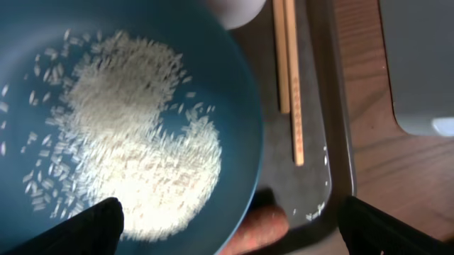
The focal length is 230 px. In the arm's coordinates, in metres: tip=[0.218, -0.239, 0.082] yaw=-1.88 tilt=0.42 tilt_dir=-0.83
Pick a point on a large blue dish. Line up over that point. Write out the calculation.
Large blue dish: at (234, 84)
Where the gripper would land: (205, 166)
Error right in the image ≈ 0.016 m
Error up in the image ≈ 0.055 m
Image right, in the arm's axes = (cos(yaw), sin(yaw)) = (cos(-1.88), sin(-1.88)) = (-0.304, -0.953)
Image up, in the arm's axes = (-sin(yaw), cos(yaw)) = (0.953, -0.304)
Move = error right * image right + error up * image up = 0.016 * (-0.304, -0.953) + 0.055 * (0.953, -0.304) = (0.048, -0.032) m
Target = tip + move = (0.218, -0.239) + (0.048, -0.032) = (0.266, -0.271) m
Length of the move = sqrt(0.048^2 + (-0.032)^2) = 0.058 m
Lined up to begin with (within 0.02 m)? 0.058 >= 0.02, so no
